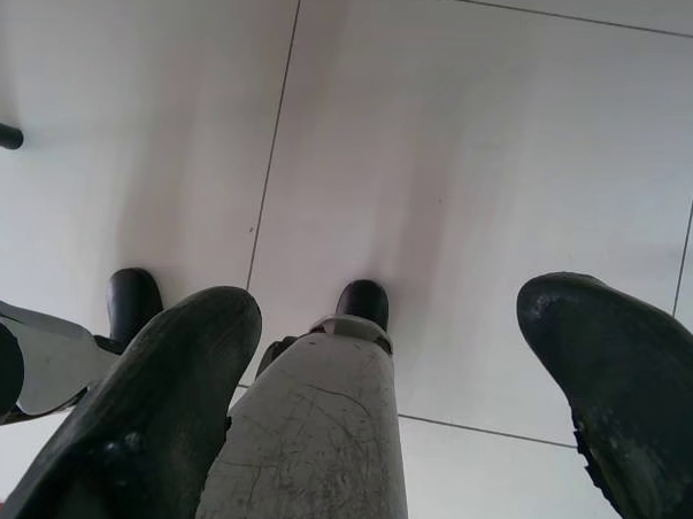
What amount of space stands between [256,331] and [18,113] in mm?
763

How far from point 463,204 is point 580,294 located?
0.573 meters

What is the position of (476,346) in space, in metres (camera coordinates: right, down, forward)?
(0.177, 0.118, 0.641)

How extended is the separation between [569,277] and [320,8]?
66.9cm

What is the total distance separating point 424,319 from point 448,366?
0.073 meters

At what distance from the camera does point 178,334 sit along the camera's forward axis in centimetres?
7.5

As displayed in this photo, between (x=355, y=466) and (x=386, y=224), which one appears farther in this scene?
(x=386, y=224)

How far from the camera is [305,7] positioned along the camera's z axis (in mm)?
655

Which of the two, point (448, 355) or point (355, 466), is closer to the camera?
point (355, 466)

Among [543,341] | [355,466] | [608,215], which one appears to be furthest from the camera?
[608,215]

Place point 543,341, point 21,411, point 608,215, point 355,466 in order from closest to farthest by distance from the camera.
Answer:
point 543,341
point 355,466
point 21,411
point 608,215

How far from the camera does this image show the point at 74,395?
0.412 metres

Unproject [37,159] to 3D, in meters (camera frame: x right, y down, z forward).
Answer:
(-0.444, -0.144, 0.675)

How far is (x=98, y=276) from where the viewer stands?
675mm

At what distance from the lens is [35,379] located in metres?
0.372

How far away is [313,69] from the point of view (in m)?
0.656

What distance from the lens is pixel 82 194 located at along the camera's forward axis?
66.8 cm

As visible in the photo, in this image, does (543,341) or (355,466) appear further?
(355,466)

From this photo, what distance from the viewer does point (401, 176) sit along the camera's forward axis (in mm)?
646

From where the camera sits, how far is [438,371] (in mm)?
647

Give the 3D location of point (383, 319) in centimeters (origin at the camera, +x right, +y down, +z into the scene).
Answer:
(4.8, 8.1, 63.2)

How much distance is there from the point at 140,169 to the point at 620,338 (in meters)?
0.694

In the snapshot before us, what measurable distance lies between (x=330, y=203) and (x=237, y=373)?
1.852ft
